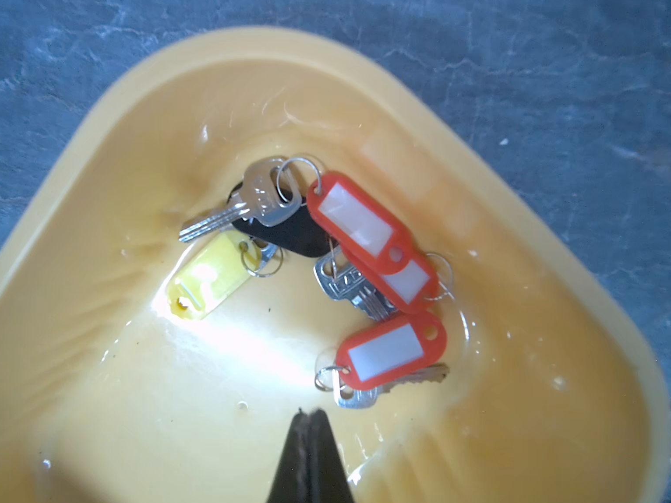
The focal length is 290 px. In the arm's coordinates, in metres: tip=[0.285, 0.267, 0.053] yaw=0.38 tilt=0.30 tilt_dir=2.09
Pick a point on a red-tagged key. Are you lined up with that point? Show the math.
Red-tagged key: at (403, 345)
Where the gripper would land: (314, 352)
Offset right in the picture ≈ 0.038 m
Offset up in the picture ≈ 0.009 m
Picture right, in the arm's axes = (cos(yaw), sin(yaw)) = (cos(0.38), sin(0.38)) = (0.929, 0.371)
Picture up, in the arm's axes = (-sin(yaw), cos(yaw)) = (-0.371, 0.929)
Move = offset right * picture right + offset up * picture up = 0.038 * (0.929, 0.371) + 0.009 * (-0.371, 0.929) = (0.032, 0.022) m
Goal = tip + move = (0.285, 0.267) + (0.032, 0.022) = (0.317, 0.289) m
Length of the move = sqrt(0.032^2 + 0.022^2) = 0.039 m
Lined up (within 0.02 m)? 0.039 >= 0.02, so no
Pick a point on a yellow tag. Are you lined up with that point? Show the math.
Yellow tag: at (213, 273)
Where the gripper would land: (314, 352)
Offset right in the picture ≈ -0.045 m
Offset up in the picture ≈ 0.035 m
Picture right, in the arm's axes = (cos(yaw), sin(yaw)) = (cos(0.38), sin(0.38)) = (0.929, 0.371)
Picture up, in the arm's axes = (-sin(yaw), cos(yaw)) = (-0.371, 0.929)
Move = offset right * picture right + offset up * picture up = -0.045 * (0.929, 0.371) + 0.035 * (-0.371, 0.929) = (-0.055, 0.016) m
Goal = tip + move = (0.285, 0.267) + (-0.055, 0.016) = (0.230, 0.283) m
Length of the move = sqrt((-0.055)^2 + 0.016^2) = 0.057 m
Lined up (within 0.02 m)? 0.057 >= 0.02, so no
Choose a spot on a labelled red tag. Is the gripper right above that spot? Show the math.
Labelled red tag: at (412, 284)
Where the gripper would land: (314, 352)
Offset right in the picture ≈ 0.040 m
Offset up in the picture ≈ 0.033 m
Picture right, in the arm's axes = (cos(yaw), sin(yaw)) = (cos(0.38), sin(0.38)) = (0.929, 0.371)
Picture up, in the arm's axes = (-sin(yaw), cos(yaw)) = (-0.371, 0.929)
Move = offset right * picture right + offset up * picture up = 0.040 * (0.929, 0.371) + 0.033 * (-0.371, 0.929) = (0.025, 0.045) m
Goal = tip + move = (0.285, 0.267) + (0.025, 0.045) = (0.310, 0.312) m
Length of the move = sqrt(0.025^2 + 0.045^2) = 0.051 m
Lined up (within 0.02 m)? 0.051 >= 0.02, so no
